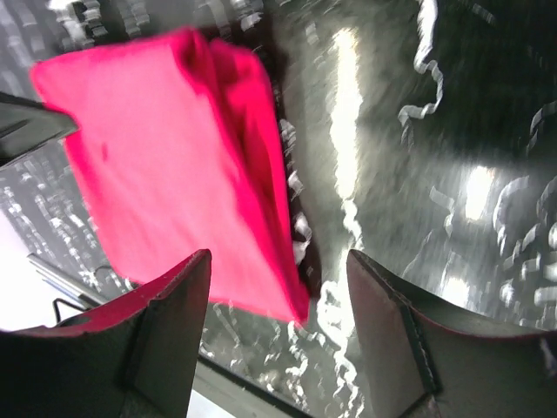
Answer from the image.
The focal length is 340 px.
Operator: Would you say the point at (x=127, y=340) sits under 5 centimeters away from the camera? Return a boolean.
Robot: False
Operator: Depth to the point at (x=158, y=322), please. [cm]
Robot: I'd say 8.6 centimeters.
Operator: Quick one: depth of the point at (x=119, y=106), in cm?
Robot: Its depth is about 23.1 centimeters.
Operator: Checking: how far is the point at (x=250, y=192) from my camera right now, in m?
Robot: 0.204 meters, roughly.
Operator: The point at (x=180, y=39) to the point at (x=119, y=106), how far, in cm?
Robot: They're about 8.0 centimeters apart.
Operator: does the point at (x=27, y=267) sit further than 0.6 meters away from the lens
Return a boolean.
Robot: True
